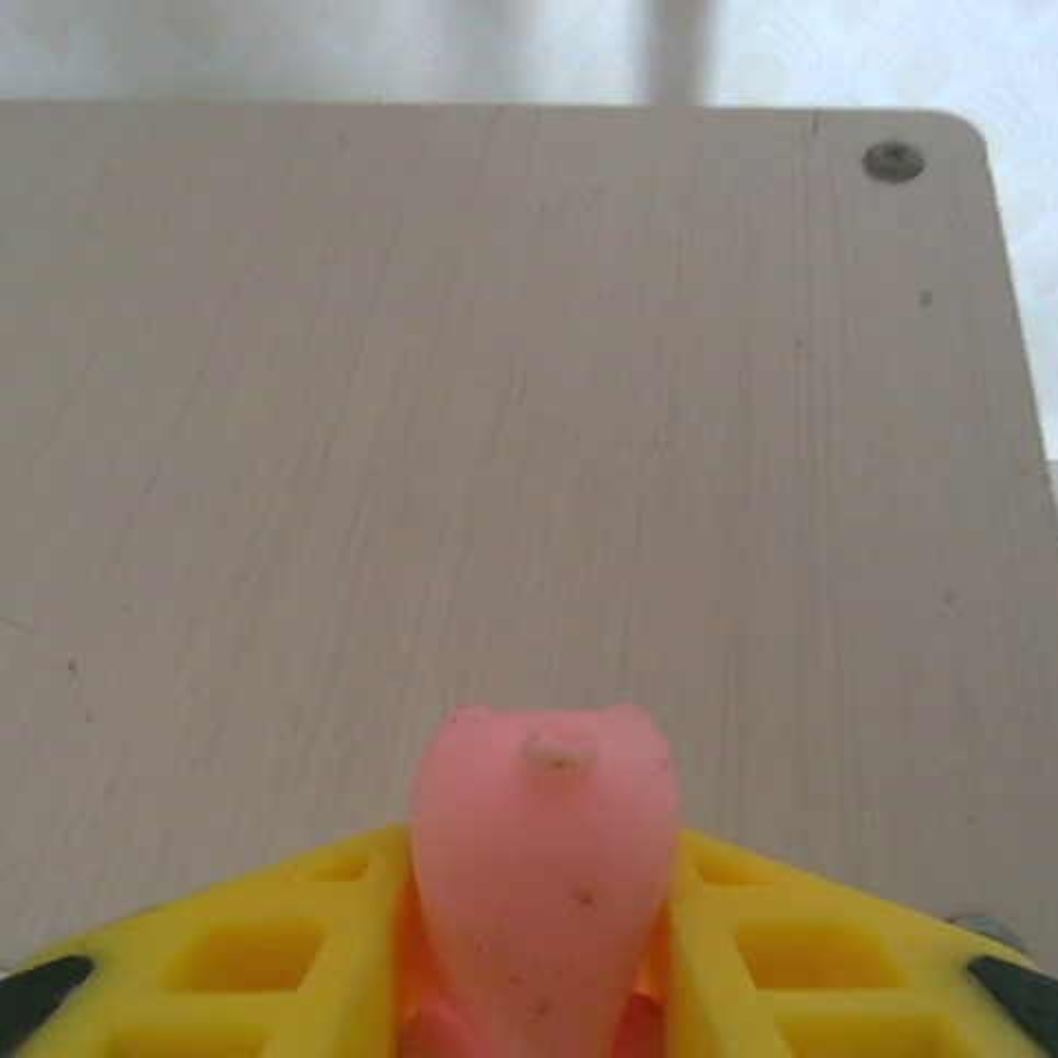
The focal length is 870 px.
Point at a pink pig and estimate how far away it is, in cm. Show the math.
Location: (543, 821)
Opposite edges: (415, 877), (666, 887)
Span in the image = sqrt((666 - 415)^2 + (887 - 877)^2) = 251 px
Real span ≈ 2.2 cm
Depth = focal length * real span / span in the image = 870 * 2.2 / 251 = 7.6 cm
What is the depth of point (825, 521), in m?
0.14
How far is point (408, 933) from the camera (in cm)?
8.0
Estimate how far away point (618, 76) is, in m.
0.35
